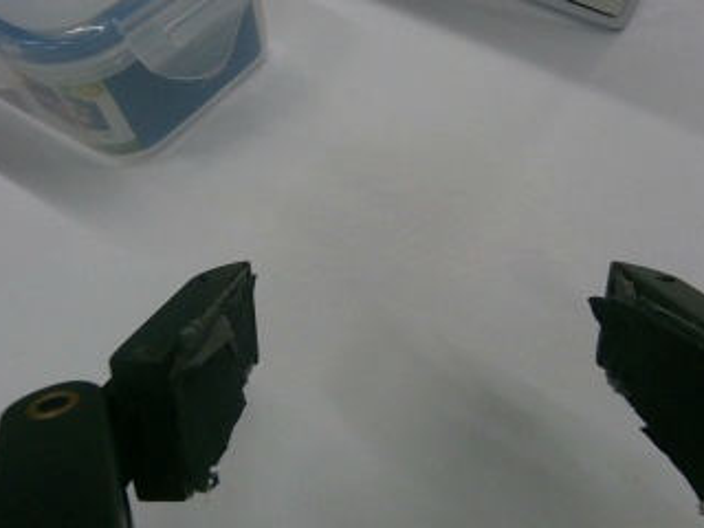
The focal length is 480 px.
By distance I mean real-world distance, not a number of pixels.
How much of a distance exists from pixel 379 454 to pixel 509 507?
0.111 ft

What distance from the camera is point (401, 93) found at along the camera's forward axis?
0.186 metres

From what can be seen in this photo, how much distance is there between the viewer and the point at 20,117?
0.182 meters

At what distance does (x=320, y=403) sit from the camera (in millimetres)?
127

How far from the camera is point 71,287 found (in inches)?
5.79

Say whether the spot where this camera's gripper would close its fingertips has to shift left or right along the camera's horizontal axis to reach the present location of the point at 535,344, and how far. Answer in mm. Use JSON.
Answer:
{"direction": "right", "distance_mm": 36}

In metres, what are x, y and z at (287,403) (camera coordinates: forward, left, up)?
(0.128, 0.017, -0.037)

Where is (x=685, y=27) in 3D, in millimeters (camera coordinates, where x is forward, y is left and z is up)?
(206, -152, 108)

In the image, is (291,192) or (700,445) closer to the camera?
(700,445)

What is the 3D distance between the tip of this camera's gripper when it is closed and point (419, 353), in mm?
29

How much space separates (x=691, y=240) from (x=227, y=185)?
0.156 metres

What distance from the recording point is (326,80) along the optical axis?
0.623ft

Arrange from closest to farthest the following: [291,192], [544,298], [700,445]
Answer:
1. [700,445]
2. [544,298]
3. [291,192]

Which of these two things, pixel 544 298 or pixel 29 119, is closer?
pixel 544 298

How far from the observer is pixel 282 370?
132mm

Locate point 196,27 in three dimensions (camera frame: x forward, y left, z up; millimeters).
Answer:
(149, 47, 72)

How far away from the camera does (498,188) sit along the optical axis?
0.531 feet

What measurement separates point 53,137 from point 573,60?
0.669 ft

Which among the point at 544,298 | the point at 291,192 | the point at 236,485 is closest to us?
the point at 236,485

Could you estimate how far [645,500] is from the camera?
0.113m

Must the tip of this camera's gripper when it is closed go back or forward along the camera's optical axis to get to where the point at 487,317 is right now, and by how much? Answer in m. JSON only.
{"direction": "forward", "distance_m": 0.027}

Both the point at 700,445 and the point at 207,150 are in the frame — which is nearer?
the point at 700,445

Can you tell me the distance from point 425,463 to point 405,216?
7.6 centimetres

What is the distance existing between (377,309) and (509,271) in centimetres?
4.3

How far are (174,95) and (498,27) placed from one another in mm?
139

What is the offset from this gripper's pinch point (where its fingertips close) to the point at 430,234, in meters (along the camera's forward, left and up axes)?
(0.042, -0.008, 0.016)

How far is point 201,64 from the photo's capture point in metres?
0.159
